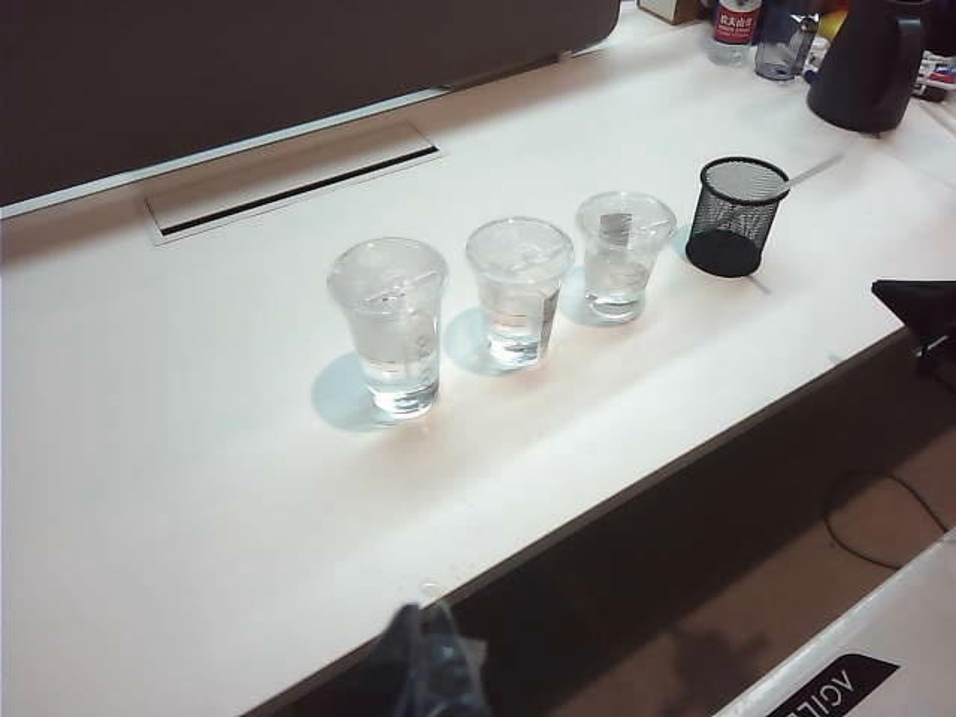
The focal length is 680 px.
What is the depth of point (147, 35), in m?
0.78
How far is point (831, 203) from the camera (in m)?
0.86
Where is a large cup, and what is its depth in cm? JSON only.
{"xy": [386, 283], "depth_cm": 54.0}
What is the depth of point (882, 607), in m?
0.50
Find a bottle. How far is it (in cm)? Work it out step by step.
Location: (728, 29)
Edge pixels: (715, 28), (752, 34)
Apparent size = sqrt((752 - 715)^2 + (34 - 28)^2) = 37 px
Real size: about 5.8 cm
Distance = focal length * real size / apparent size = 680 * 5.8 / 37 = 106.6 cm
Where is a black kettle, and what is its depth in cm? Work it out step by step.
Location: (861, 90)
Edge pixels: (833, 46), (917, 74)
Apparent size = sqrt((917 - 833)^2 + (74 - 46)^2) = 89 px
Real size: about 11.6 cm
Distance = focal length * real size / apparent size = 680 * 11.6 / 89 = 88.6 cm
